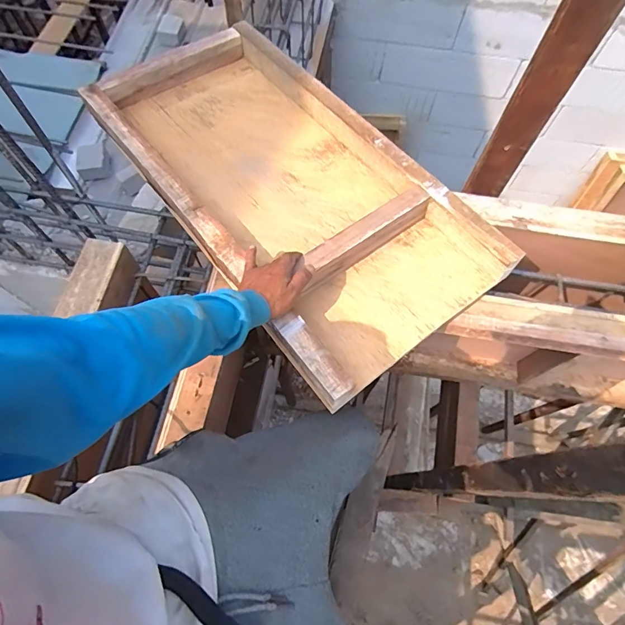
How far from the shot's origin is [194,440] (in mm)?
578

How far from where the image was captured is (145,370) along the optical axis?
425 millimetres

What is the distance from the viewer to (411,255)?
2.419 ft

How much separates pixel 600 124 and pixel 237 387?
2158 mm

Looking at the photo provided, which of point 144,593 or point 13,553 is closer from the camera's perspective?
point 13,553

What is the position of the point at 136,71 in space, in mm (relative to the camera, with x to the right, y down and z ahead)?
(-355, -484, 843)

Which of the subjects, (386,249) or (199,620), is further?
(386,249)

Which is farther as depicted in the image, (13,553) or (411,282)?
(411,282)

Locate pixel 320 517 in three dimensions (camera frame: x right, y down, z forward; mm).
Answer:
(10, 272, 557)

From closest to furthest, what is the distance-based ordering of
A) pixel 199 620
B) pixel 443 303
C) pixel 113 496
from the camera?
pixel 199 620, pixel 113 496, pixel 443 303

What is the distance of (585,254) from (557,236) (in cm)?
9.0

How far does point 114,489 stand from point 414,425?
170.8cm

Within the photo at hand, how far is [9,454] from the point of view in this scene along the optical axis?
308 mm

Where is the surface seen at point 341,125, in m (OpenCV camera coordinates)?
(0.057, -0.373, 0.837)

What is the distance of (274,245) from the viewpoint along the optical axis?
0.740m

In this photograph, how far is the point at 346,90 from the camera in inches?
79.66

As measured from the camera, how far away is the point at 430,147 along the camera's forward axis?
2.224 m

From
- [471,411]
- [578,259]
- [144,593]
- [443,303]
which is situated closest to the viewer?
[144,593]

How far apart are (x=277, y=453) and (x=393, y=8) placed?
184.0cm

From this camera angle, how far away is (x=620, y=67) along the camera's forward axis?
70.87 inches

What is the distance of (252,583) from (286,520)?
0.260 feet

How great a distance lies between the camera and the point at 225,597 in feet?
1.601

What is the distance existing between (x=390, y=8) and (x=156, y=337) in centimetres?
183.6
